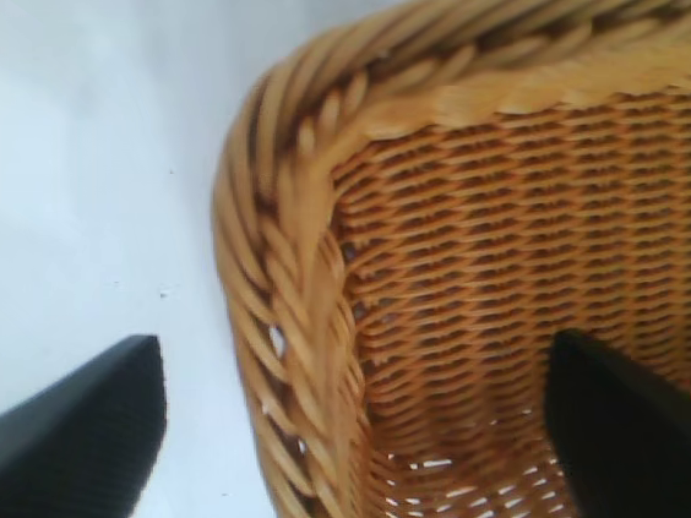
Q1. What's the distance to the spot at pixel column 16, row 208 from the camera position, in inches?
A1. ~7.3 in

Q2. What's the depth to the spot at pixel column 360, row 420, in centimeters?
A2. ~21.6 cm

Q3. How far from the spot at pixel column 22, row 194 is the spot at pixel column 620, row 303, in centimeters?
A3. ~20.3 cm

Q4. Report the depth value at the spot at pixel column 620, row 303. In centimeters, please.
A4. ~23.4 cm

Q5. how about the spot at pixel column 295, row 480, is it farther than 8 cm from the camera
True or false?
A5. true

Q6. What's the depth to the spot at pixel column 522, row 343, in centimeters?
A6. ~22.8 cm

